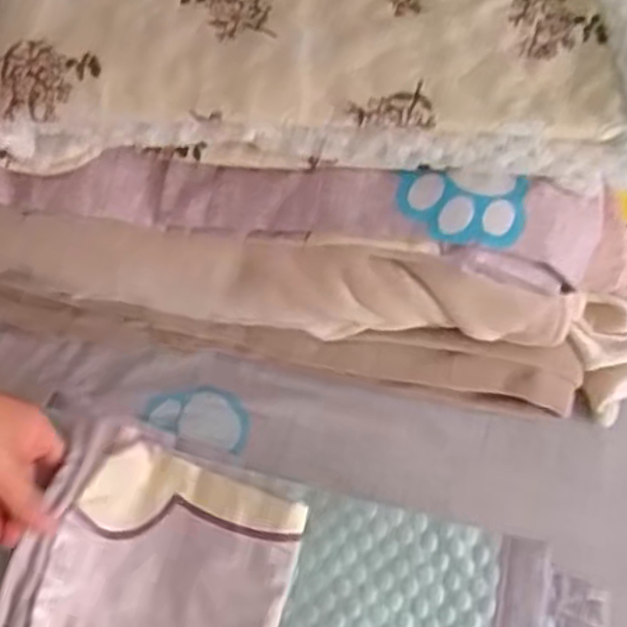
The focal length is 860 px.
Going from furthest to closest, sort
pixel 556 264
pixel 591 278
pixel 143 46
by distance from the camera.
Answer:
pixel 591 278 → pixel 556 264 → pixel 143 46

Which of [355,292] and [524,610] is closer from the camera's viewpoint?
[524,610]

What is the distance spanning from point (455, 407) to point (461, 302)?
0.11 metres

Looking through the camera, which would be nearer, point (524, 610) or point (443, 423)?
point (524, 610)

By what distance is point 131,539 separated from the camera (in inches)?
24.04

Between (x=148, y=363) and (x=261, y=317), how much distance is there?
0.12 metres

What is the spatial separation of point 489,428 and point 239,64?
0.40 meters

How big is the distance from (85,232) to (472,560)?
35.9 centimetres

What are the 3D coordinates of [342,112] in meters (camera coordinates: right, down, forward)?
(0.016, -0.114, 0.480)

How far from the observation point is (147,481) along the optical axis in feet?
2.04

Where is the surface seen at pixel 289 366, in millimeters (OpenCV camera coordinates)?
(-22, 41, 752)

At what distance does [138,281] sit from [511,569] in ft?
1.09

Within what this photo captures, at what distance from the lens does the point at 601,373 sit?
764 millimetres

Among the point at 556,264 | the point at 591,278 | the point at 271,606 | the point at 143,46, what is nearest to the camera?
the point at 143,46

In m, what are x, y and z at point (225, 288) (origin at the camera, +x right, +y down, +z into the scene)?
(-0.070, -0.021, 0.680)

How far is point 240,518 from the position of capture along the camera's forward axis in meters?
0.62

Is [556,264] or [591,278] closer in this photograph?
[556,264]

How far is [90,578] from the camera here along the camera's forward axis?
1.915 feet

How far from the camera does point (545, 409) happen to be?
0.76 meters

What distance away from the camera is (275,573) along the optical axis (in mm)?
609

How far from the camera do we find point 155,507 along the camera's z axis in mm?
620

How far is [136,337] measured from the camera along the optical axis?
0.74 meters

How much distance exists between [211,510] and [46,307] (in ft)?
0.76
